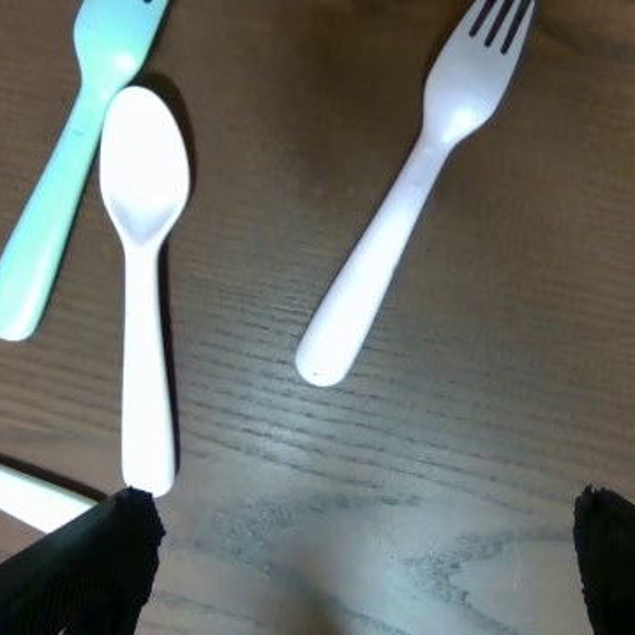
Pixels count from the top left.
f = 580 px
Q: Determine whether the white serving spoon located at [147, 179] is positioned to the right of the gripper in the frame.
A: no
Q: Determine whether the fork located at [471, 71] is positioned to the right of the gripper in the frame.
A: yes
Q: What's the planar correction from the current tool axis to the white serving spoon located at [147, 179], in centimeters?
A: The gripper should go 7.6cm left and 2.7cm up.
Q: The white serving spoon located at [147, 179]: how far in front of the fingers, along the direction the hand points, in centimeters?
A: Approximately 13.6cm.
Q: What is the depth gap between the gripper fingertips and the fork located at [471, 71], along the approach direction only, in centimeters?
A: Close to 13.9cm.
